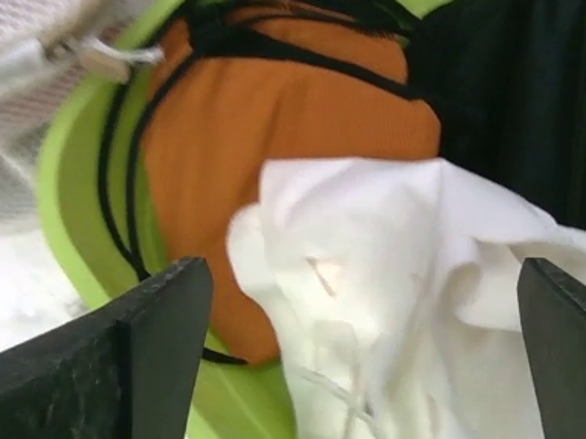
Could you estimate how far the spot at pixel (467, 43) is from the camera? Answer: 0.285 m.
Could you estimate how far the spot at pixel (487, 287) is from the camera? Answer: 0.222 m.
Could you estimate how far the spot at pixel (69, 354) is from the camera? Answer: 0.097 m.
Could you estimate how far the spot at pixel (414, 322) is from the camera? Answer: 0.240 m.
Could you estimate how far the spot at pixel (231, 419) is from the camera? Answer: 0.259 m.
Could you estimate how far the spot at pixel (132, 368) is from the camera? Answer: 0.111 m.
